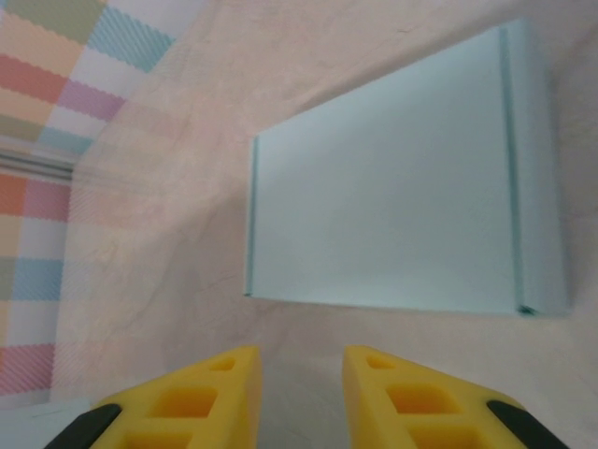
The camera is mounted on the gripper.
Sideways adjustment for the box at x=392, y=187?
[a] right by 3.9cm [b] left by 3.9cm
[a] right by 3.9cm

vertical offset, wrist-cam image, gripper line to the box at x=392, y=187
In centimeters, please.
Up by 1.9cm

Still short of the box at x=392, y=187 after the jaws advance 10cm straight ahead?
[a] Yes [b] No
[b] No

